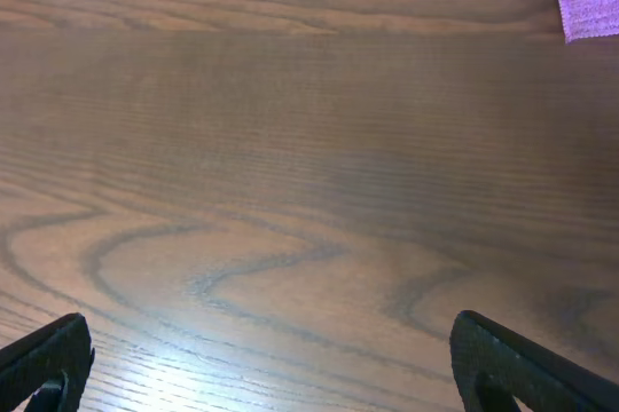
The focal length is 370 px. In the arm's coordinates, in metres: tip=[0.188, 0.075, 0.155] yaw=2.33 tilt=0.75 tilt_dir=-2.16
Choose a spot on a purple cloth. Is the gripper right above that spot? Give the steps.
Purple cloth: pixel (601, 23)
Where the gripper would land: (314, 326)
Gap right in the picture ≈ 0.205 m
Gap up in the picture ≈ 0.201 m
Picture right, in the arm's axes = (cos(yaw), sin(yaw)) = (cos(2.33), sin(2.33)) = (-0.688, 0.725)
Picture up, in the arm's axes = (-sin(yaw), cos(yaw)) = (-0.725, -0.688)
Move = gap right · picture right + gap up · picture up = 0.205 · (-0.688, 0.725) + 0.201 · (-0.725, -0.688) = (-0.287, 0.010) m
Target = tip + move = (0.188, 0.075) + (-0.287, 0.010) = (-0.099, 0.085) m
Distance to move = √((-0.287)² + 0.010²) = 0.287 m
Lined up (within 0.02 m)? 0.287 ≥ 0.02, so no
